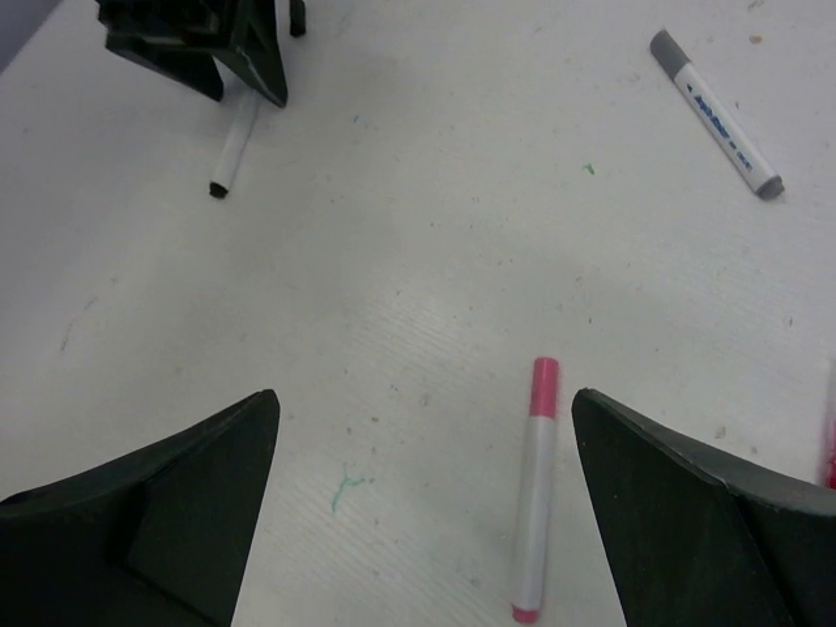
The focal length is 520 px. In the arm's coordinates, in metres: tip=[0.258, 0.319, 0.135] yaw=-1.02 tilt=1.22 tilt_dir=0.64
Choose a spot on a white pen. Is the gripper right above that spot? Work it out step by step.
White pen: pixel (764, 182)
Going straight down, the gripper lands at: (484, 434)
Offset right in the image ≈ 0.152 m
Offset up in the image ≈ 0.123 m
Image right, in the arm's axes = (cos(yaw), sin(yaw)) = (cos(-1.02), sin(-1.02)) = (0.523, -0.852)
Image up, in the arm's axes = (-sin(yaw), cos(yaw)) = (0.852, 0.523)
Move = offset right × image right + offset up × image up = 0.152 × (0.523, -0.852) + 0.123 × (0.852, 0.523) = (0.184, -0.065) m
Goal = tip + move = (0.258, 0.319) + (0.184, -0.065) = (0.442, 0.254) m
Distance to move = √(0.184² + (-0.065)²) = 0.195 m
Lined up (within 0.02 m)? 0.195 ≥ 0.02, so no
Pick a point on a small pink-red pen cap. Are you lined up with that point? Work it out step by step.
Small pink-red pen cap: pixel (546, 369)
Going straight down, the gripper lands at: (484, 434)
Offset right in the image ≈ 0.034 m
Offset up in the image ≈ 0.031 m
Image right, in the arm's axes = (cos(yaw), sin(yaw)) = (cos(-1.02), sin(-1.02)) = (0.523, -0.852)
Image up, in the arm's axes = (-sin(yaw), cos(yaw)) = (0.852, 0.523)
Move = offset right × image right + offset up × image up = 0.034 × (0.523, -0.852) + 0.031 × (0.852, 0.523) = (0.044, -0.013) m
Goal = tip + move = (0.258, 0.319) + (0.044, -0.013) = (0.302, 0.306) m
Distance to move = √(0.044² + (-0.013)²) = 0.046 m
Lined up (within 0.02 m)? 0.046 ≥ 0.02, so no
